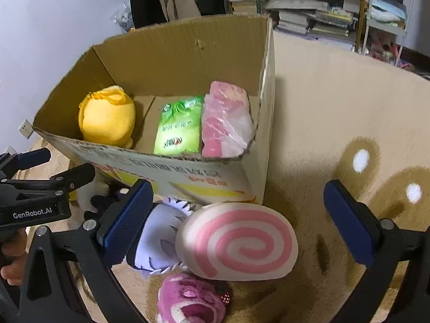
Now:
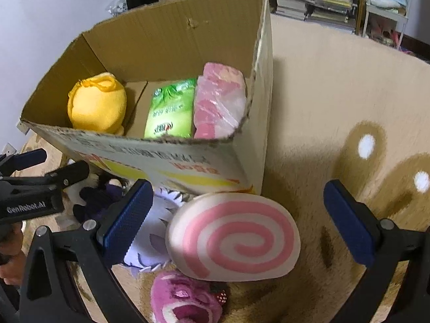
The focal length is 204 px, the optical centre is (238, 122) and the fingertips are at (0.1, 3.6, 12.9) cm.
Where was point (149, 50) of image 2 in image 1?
[159, 67]
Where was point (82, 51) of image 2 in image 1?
[92, 64]
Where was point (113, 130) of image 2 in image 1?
[123, 142]
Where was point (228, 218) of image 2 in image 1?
[234, 225]
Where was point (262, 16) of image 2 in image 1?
[266, 44]
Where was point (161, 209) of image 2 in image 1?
[171, 217]
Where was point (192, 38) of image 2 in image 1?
[200, 58]
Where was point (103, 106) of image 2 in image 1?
[114, 119]
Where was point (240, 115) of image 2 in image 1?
[246, 134]
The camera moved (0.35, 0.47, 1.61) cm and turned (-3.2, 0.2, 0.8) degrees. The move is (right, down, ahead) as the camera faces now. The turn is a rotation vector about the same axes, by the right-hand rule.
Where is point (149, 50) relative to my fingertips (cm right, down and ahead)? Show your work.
Same point in image 1: (159, 67)
Lens distortion: too large to triangulate
Depth by eye ≈ 21.6 cm
Right of the camera ≈ -10.6 cm
Down from the camera ≈ -8.6 cm
From the fingertips = (right, down, depth) - fingertips = (-10.6, -8.6, 21.6) - (0.1, 3.6, 12.9) = (-10.7, -12.2, 8.7) cm
Would closing now pinch that exact spot? no
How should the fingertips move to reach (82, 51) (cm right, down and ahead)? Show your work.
Same point in image 1: (92, 64)
Lens distortion: too large to triangulate
Depth by eye ≈ 20.2 cm
Right of the camera ≈ -21.1 cm
Down from the camera ≈ -9.6 cm
From the fingertips = (right, down, depth) - fingertips = (-21.1, -9.6, 20.2) - (0.1, 3.6, 12.9) = (-21.2, -13.2, 7.3) cm
Would closing now pinch that exact spot? no
